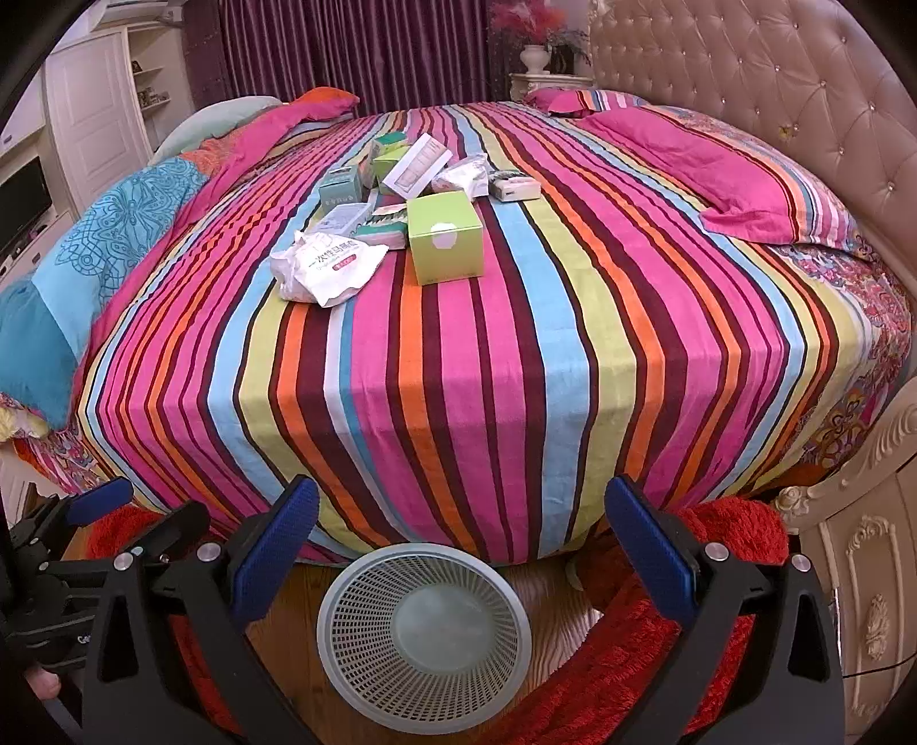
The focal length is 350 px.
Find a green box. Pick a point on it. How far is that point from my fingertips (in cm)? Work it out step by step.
Where the fingertips would meet: pixel (467, 474), depth ≈ 12.9 cm
Green box: pixel (444, 223), depth ≈ 25.5 cm
Forward = object depth − fingertip depth = 25.5 − 12.9 = 12.6 cm
Right of the fingertips ≈ -1.6 cm
Down from the fingertips ≈ -15.6 cm
Distance = √(forward² + right² + down²) = √(12.6² + (-1.6)² + (-15.6)²) = 20.1 cm
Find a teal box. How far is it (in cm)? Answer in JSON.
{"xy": [342, 187], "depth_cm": 37.7}
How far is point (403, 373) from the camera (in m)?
0.237
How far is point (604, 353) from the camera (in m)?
0.235
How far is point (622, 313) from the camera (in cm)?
25.1
